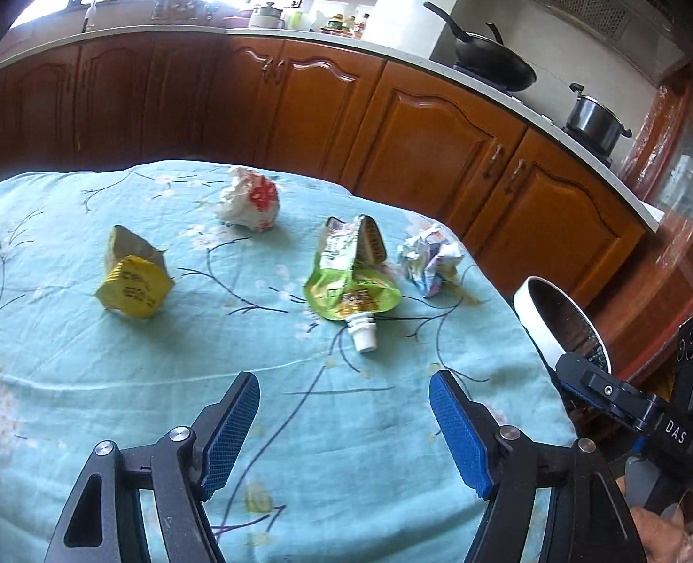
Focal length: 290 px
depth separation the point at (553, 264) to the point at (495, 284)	14 cm.
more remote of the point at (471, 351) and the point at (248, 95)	The point at (248, 95).
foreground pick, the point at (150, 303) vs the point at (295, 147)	The point at (150, 303).
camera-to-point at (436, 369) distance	23 cm.
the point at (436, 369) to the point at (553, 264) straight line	75 cm.
